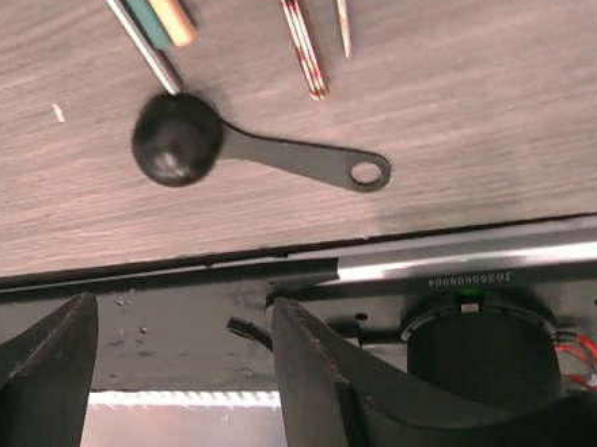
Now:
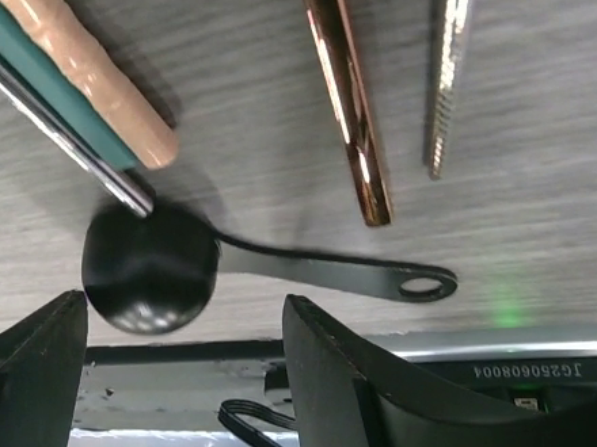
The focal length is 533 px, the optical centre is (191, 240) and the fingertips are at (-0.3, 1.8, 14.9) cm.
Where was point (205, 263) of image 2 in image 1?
[213, 139]
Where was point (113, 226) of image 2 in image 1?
[154, 106]
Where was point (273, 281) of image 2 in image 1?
[262, 171]
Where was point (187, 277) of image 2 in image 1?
[201, 145]
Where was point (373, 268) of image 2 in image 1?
[329, 154]
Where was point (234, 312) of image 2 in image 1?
[237, 212]
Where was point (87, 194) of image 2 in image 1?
[142, 85]
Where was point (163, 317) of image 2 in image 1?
[182, 169]
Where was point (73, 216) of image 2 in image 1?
[131, 106]
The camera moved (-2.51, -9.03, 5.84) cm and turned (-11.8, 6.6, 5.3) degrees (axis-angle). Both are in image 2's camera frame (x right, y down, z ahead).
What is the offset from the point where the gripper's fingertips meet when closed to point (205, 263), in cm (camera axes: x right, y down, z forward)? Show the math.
Same point in image 1: (213, 139)
Lens distortion: small
Corrected for the turn = (213, 139) rotated by (11.8, -6.6, -5.3) degrees = (135, 20)
Parallax in y = 20 - 263 = -243 px
Pixels from centre = 20 - 240 = -220 px
Depth = (focal length · move down - pixels from centre · move ahead) / parallax = (533 · (-9.03) - (-220) · 5.84) / (-243) = (-4812.99 - (-1284.8)) / (-243) = -3528.19 / (-243) = 14.5 cm
Right of the camera = (x - centre x) · depth / focal length = (205 - 191) · 14.5 / 533 = 0.4 cm
Down from the camera = (y - centre y) · depth / focal length = (263 - 240) · 14.5 / 533 = 0.6 cm
From the fingertips = (right, down, depth) - fingertips = (0.4, 0.6, 14.5) - (-0.3, 1.8, 14.9) = (0.7, -1.2, -0.4) cm
Between the fingers? maybe
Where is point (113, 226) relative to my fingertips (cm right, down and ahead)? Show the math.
Same point in image 1: (154, 106)
Lens distortion: small
Corrected for the turn = (154, 106) rotated by (11.8, -6.6, -5.3) degrees = (67, -15)
Parallax in y = -15 - 226 = -241 px
Pixels from centre = -15 - 240 = -255 px
Depth = (focal length · move down - pixels from centre · move ahead) / parallax = (533 · (-9.03) - (-255) · 5.84) / (-241) = (-4812.99 - (-1489.2)) / (-241) = -3323.79 / (-241) = 13.8 cm
Right of the camera = (x - centre x) · depth / focal length = (113 - 191) · 13.8 / 533 = -2.0 cm
Down from the camera = (y - centre y) · depth / focal length = (226 - 240) · 13.8 / 533 = -0.4 cm
From the fingertips = (right, down, depth) - fingertips = (-2.0, -0.4, 13.8) - (-0.3, 1.8, 14.9) = (-1.7, -2.2, -1.1) cm
Between the fingers? no
